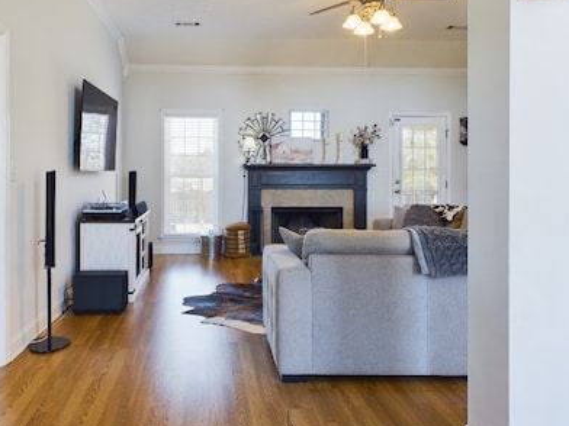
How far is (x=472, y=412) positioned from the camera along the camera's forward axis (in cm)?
226

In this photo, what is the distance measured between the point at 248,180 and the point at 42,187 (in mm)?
3867

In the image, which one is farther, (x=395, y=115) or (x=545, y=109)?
(x=395, y=115)

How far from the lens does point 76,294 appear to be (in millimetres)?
4068

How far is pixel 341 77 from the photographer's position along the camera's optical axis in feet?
24.5

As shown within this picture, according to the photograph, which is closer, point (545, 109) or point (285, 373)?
point (545, 109)

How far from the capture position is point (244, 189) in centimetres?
726

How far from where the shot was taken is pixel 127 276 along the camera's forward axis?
4227 millimetres

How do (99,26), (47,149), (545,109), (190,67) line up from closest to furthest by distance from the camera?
1. (545,109)
2. (47,149)
3. (99,26)
4. (190,67)

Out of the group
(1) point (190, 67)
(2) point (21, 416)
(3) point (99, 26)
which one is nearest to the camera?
(2) point (21, 416)

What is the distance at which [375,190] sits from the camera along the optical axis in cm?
772

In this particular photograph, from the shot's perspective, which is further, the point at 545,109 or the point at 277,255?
the point at 277,255

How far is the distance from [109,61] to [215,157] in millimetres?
2104

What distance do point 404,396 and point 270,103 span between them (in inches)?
205

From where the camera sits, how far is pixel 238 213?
7276 mm

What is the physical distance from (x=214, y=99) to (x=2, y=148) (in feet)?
15.0

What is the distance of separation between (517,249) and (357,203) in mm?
5572

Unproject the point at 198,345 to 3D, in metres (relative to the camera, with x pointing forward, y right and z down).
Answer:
(3.48, -0.61, 0.91)

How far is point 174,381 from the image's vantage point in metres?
2.89

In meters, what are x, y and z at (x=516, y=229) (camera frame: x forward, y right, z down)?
(1.92, 0.83, 0.05)

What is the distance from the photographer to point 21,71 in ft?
9.94

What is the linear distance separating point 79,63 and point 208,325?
2.69 meters

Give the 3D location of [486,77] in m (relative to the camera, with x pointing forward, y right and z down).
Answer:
(2.02, 0.79, -0.54)
